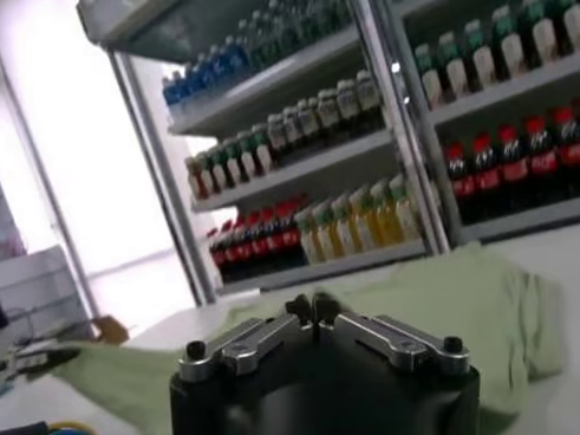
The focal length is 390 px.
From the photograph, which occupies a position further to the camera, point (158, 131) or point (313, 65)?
point (158, 131)

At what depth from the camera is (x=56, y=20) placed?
2.691 metres

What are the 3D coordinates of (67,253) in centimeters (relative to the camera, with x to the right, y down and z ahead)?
(-176.2, 28.7, 314.7)

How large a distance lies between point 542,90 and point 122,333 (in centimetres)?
284.0

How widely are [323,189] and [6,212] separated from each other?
310.4cm

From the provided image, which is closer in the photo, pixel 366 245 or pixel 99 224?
pixel 366 245

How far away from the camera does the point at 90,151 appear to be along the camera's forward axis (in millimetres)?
2810

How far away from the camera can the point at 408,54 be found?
111.5cm

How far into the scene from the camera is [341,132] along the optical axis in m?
1.310

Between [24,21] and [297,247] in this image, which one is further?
[24,21]

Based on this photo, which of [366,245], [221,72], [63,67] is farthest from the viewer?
[63,67]

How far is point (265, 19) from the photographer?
1.379 m

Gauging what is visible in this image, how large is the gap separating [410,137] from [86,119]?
2471mm

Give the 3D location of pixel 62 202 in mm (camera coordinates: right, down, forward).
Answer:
(-1766, -113, 3078)

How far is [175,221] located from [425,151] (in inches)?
38.42

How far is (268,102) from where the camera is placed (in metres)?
1.655

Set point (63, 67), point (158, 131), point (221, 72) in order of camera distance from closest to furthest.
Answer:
point (221, 72) < point (158, 131) < point (63, 67)

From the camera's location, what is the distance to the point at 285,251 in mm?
1456

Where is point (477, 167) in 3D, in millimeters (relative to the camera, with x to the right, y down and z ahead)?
(537, -143, 1102)

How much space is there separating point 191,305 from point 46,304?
4.150 ft

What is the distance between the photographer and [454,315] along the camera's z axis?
46.6 cm

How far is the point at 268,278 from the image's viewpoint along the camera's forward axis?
1.471 meters

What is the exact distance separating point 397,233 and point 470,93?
1.512 ft
